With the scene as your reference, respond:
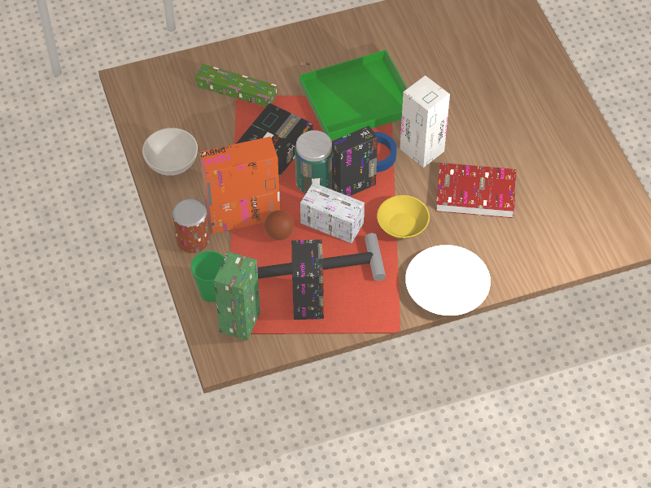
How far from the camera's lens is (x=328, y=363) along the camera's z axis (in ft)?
13.138

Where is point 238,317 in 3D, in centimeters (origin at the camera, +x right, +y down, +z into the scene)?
(-18.2, 15.3, 316.2)

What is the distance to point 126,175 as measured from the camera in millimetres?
4365

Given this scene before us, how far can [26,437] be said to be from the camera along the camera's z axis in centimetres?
388.3

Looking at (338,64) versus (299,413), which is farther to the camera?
(299,413)

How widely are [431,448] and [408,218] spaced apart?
2.428ft

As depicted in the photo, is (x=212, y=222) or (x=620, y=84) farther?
(x=620, y=84)

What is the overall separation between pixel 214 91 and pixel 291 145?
0.275 meters

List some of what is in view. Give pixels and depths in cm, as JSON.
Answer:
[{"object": "tray", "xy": [355, 94], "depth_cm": 361.6}]

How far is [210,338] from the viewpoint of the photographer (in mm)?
3235

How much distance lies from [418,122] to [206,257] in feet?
1.865

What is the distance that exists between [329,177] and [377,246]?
0.202 metres

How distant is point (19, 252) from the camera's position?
4.212 m

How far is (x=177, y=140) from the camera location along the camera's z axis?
351.6 cm

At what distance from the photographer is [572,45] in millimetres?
4648

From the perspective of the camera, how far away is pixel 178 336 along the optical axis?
4055 mm

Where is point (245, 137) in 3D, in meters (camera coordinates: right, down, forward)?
(-0.184, -0.246, 3.492)

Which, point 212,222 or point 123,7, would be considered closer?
point 212,222
